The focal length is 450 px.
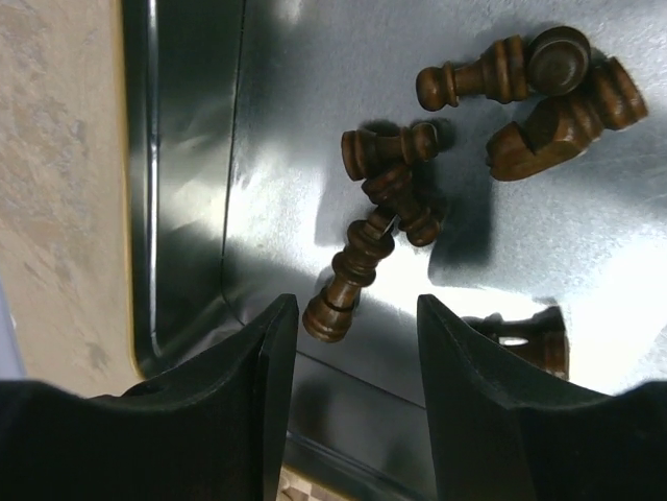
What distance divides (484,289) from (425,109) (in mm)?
65

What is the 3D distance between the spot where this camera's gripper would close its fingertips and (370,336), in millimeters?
35

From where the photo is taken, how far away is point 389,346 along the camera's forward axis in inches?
6.97

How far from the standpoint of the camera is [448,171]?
0.139m

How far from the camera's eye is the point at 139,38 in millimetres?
109

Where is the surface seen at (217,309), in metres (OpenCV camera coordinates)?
(-0.049, 0.025, 0.197)

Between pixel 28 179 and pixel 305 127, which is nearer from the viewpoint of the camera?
pixel 305 127

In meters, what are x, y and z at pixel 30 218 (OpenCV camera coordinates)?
(-0.155, -0.016, 0.241)

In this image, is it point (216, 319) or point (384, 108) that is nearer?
point (384, 108)

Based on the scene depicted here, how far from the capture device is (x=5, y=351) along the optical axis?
332mm

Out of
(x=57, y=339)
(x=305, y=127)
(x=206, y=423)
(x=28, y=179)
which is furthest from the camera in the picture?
(x=57, y=339)

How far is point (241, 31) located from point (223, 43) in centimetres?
1.0

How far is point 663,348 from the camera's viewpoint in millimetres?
134

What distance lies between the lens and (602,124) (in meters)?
0.105

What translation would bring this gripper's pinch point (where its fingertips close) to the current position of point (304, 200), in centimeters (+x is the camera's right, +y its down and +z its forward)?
(-1.8, -3.5, 1.6)

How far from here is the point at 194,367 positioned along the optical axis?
88mm

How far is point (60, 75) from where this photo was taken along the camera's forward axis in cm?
19.1

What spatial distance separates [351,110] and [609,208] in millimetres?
82

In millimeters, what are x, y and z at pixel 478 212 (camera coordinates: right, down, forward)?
(46, -12, 141)

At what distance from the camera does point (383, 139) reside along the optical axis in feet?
0.439

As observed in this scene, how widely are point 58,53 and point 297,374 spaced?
6.27 inches

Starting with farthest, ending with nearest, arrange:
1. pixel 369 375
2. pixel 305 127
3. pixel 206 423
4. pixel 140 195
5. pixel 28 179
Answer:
1. pixel 28 179
2. pixel 369 375
3. pixel 305 127
4. pixel 140 195
5. pixel 206 423

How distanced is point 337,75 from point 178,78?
0.046 m

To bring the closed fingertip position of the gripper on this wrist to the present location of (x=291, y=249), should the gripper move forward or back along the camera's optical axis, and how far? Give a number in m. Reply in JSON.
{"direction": "forward", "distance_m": 0.028}

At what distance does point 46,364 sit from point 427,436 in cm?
26.2

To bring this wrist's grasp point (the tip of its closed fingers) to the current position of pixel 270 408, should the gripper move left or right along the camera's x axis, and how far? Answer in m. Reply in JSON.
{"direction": "left", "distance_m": 0.022}

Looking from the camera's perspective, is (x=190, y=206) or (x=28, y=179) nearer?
(x=190, y=206)
